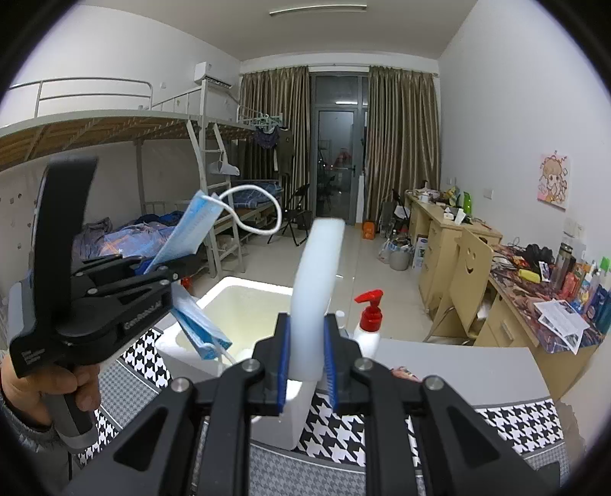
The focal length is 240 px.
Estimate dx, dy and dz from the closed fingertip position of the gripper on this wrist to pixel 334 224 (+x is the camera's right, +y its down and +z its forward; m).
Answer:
(0.017, -0.058, 0.017)

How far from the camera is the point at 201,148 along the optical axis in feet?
5.230

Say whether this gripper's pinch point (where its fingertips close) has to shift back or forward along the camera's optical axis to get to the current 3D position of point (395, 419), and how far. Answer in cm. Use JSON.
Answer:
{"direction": "back", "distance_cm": 8.0}

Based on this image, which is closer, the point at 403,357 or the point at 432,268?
the point at 403,357

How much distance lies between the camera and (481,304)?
83.4cm

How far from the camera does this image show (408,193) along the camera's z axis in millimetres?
2927

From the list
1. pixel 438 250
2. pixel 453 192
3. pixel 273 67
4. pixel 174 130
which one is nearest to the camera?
pixel 438 250

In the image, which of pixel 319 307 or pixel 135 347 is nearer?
pixel 319 307

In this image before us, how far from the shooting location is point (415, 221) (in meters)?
2.408

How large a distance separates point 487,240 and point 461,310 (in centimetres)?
84.5

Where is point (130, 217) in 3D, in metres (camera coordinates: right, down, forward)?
(-1.873, -0.452, 1.961)

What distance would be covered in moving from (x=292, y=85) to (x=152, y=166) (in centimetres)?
250.6

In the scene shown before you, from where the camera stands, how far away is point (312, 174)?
12.177ft

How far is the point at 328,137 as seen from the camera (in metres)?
3.454

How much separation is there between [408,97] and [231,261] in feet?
11.306

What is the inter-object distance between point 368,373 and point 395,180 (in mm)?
3697

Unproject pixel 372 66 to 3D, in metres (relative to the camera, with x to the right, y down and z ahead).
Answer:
(1.041, -3.002, 2.603)

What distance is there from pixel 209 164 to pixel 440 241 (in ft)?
6.602

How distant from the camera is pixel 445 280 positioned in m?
1.586

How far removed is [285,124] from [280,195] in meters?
1.198

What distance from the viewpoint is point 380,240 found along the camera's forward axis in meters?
3.268

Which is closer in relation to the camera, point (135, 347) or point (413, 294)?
point (135, 347)

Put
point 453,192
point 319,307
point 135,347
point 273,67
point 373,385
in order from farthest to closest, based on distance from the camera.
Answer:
1. point 273,67
2. point 453,192
3. point 135,347
4. point 319,307
5. point 373,385

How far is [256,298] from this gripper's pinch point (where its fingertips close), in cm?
22.8

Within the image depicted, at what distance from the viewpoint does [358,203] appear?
371.7 cm

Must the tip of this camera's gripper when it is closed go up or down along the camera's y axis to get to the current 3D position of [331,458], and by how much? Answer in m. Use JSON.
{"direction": "down", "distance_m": 0.233}

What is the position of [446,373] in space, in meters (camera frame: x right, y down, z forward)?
(0.272, 0.220, 0.353)
